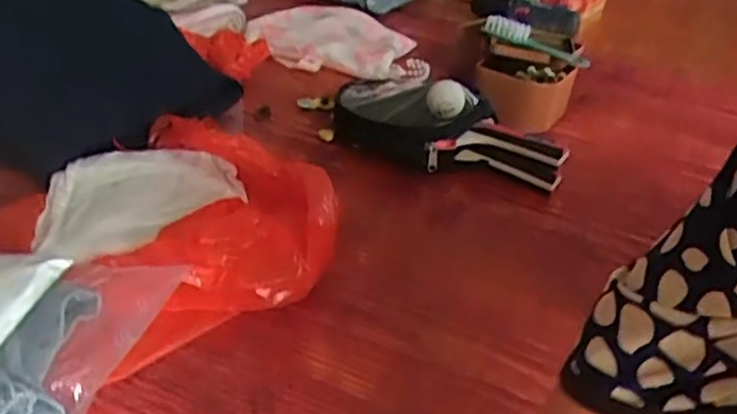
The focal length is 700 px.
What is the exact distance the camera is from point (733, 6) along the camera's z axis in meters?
1.387

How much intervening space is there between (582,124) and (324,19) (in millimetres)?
376

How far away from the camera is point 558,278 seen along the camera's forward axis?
2.042 ft

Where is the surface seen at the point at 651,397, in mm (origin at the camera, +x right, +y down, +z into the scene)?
(120, 81, 296)

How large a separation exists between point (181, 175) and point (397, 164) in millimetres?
209

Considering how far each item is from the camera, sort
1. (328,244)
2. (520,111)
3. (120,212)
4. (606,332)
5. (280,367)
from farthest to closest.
(520,111), (120,212), (328,244), (280,367), (606,332)

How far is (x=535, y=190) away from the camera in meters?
0.720

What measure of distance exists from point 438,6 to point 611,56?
0.965ft

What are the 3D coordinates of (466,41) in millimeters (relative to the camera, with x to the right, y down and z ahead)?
(134, -225, 950)

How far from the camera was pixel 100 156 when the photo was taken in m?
0.634

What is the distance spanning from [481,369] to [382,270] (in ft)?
0.436

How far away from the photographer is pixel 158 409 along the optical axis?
17.63 inches

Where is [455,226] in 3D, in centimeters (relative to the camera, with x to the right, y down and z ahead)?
(8.3, 1.9, 66.5)

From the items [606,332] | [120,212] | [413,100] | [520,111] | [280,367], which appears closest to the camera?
[606,332]

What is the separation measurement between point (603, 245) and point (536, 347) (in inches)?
6.79

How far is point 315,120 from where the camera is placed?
30.71 inches

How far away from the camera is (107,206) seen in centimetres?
59.9

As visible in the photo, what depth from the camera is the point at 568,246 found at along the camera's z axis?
25.99 inches

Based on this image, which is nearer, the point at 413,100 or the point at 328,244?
the point at 328,244

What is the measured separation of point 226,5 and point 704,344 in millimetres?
800

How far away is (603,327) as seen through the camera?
0.317 m

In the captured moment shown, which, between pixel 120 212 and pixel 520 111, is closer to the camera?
pixel 120 212
